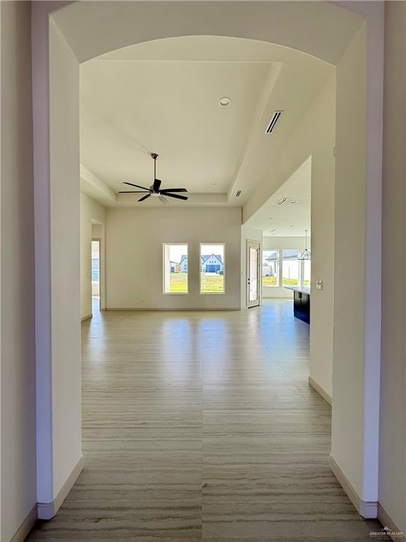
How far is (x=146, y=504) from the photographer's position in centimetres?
154

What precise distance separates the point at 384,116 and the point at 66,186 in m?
1.87

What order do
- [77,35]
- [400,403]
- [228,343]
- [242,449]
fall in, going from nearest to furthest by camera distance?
[400,403] → [77,35] → [242,449] → [228,343]

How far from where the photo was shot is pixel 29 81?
1.40 m

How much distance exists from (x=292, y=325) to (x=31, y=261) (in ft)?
20.5

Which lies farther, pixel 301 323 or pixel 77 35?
pixel 301 323

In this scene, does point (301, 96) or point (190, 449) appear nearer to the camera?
point (190, 449)

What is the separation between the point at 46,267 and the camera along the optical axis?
1.43 meters

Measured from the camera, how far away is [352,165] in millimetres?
1562

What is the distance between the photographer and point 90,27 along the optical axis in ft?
5.01

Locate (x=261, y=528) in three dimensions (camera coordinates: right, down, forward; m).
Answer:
(0.31, 1.39, 1.40)

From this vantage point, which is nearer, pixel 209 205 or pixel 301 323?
pixel 301 323

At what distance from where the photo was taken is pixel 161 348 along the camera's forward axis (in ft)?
15.0

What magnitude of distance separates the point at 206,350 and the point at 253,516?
300 centimetres

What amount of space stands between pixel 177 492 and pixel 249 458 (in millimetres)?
574

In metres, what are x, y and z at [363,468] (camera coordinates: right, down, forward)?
(0.89, 1.10, 1.45)

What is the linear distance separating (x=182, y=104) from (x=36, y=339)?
11.2 feet

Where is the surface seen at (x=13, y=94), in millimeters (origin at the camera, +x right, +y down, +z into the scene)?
(-937, -871, 1288)

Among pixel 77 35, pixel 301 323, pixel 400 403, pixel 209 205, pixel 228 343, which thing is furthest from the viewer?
pixel 209 205

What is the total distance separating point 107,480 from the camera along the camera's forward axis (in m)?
1.72

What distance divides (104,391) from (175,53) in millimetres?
3463

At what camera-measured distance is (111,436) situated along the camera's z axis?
7.14 feet

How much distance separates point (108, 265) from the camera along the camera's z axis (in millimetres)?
8930
